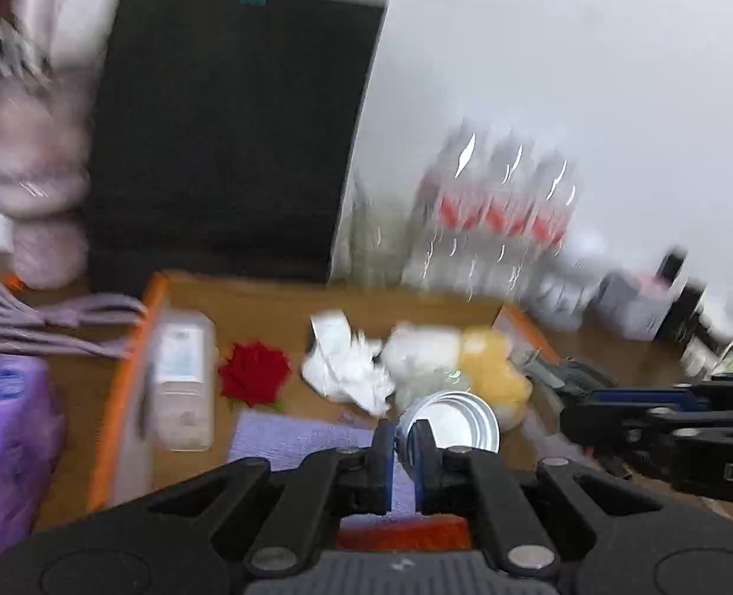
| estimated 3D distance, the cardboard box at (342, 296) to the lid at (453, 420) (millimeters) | 251 |
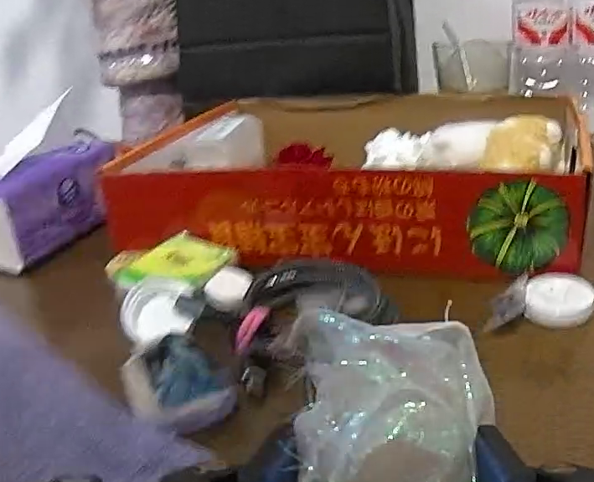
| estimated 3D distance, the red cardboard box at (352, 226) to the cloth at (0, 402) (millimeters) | 235 |
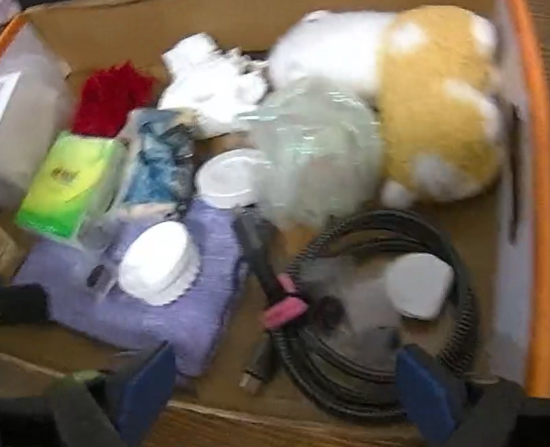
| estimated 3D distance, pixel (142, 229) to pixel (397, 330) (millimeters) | 145 |
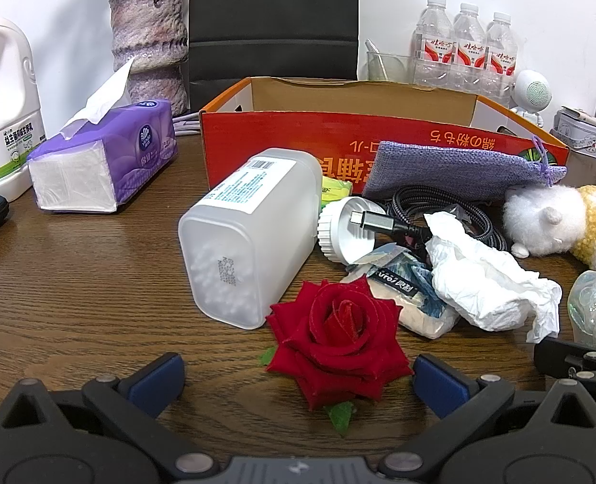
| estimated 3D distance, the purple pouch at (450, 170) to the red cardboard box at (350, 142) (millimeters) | 84 |
